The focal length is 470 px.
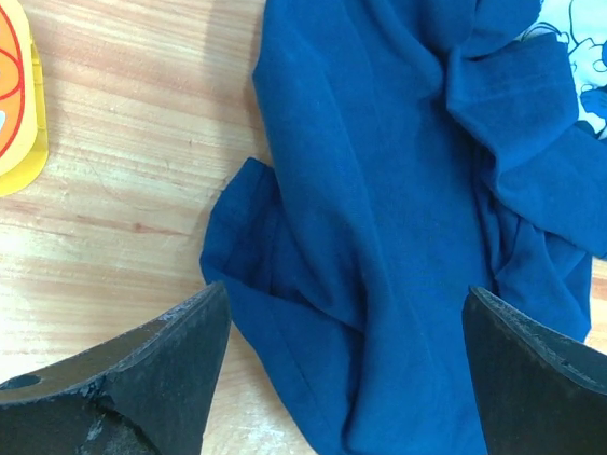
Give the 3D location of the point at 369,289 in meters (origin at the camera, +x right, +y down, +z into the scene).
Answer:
(0.024, 0.023, 0.168)

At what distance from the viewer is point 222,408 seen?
190 millimetres

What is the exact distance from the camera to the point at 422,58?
0.210 m

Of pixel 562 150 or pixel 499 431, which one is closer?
pixel 499 431

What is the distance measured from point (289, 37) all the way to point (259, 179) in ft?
0.186

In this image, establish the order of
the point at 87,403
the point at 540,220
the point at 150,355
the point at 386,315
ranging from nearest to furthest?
1. the point at 87,403
2. the point at 150,355
3. the point at 386,315
4. the point at 540,220

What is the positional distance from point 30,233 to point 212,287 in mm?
77

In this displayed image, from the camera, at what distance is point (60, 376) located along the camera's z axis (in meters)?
0.080

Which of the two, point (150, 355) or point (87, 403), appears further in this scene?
point (150, 355)

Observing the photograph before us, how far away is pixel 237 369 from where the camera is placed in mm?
194

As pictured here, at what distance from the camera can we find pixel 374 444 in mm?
188

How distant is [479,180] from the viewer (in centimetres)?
22.8

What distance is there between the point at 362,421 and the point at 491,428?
8.0cm

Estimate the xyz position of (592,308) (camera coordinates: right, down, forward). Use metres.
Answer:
(0.186, 0.052, 0.280)

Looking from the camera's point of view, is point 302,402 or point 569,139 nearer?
point 302,402

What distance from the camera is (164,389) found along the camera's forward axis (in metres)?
0.097

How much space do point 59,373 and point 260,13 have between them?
177mm

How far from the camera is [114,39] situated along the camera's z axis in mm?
187

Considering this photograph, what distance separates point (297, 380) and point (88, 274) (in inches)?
3.42

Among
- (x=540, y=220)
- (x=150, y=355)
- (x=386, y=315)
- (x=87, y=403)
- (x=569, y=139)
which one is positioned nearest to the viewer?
(x=87, y=403)

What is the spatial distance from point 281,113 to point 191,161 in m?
0.046

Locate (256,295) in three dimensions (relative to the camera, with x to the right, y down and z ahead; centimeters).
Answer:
(-1.7, 2.6, 17.8)

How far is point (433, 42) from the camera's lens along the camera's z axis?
0.697ft
